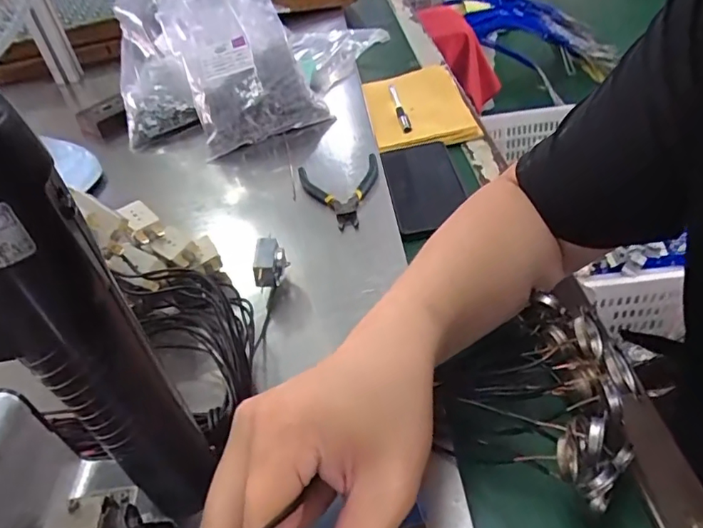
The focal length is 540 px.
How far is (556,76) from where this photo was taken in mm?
2419

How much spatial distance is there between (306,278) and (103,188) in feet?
1.252

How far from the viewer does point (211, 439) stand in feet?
1.173

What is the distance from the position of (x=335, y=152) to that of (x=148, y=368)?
1.987 ft

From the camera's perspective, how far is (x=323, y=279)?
498mm

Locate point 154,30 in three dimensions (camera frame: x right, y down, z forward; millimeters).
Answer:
(-280, -332, 765)

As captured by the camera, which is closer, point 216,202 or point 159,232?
point 159,232

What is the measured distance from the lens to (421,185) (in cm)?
68.4

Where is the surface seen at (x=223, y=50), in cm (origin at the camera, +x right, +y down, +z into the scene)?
(-16.4, -27.4, 68.9)

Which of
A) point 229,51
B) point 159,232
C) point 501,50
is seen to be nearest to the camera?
point 159,232

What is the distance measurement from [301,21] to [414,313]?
2.969ft

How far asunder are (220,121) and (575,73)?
7.521ft

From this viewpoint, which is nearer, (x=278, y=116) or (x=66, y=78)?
(x=278, y=116)

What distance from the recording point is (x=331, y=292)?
19.18 inches

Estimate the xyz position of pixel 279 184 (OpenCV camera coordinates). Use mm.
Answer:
(-101, -112, 759)

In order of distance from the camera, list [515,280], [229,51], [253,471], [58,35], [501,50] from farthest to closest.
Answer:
[501,50]
[58,35]
[229,51]
[515,280]
[253,471]

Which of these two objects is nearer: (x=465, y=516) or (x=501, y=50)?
(x=465, y=516)

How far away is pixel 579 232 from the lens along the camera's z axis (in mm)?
384

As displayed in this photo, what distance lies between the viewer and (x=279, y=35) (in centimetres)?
76.1

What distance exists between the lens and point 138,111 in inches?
30.35

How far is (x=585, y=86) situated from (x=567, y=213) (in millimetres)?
2448

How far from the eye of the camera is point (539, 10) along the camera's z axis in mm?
2482

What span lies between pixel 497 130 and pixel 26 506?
1.688 m
